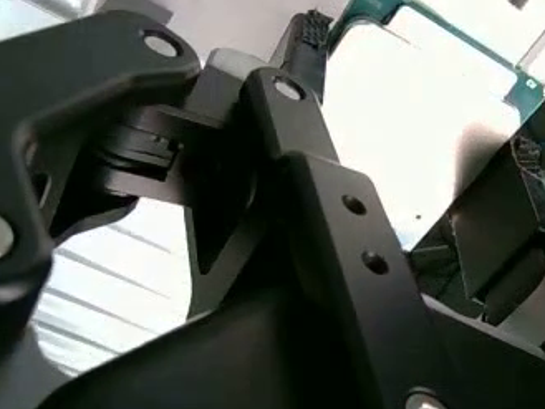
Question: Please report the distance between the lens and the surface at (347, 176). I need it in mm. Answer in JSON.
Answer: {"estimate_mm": 97}

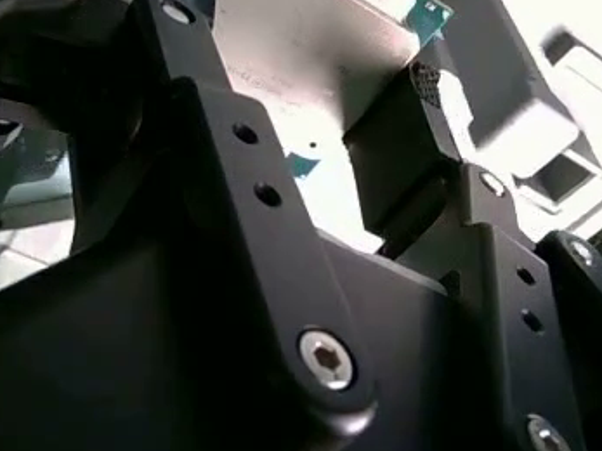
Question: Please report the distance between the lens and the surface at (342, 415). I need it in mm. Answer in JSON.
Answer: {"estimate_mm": 66}

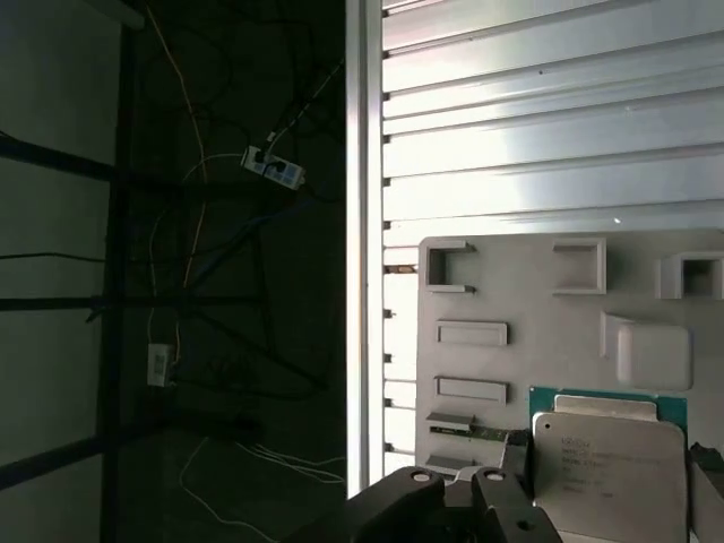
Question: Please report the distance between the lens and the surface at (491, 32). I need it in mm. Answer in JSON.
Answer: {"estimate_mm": 357}

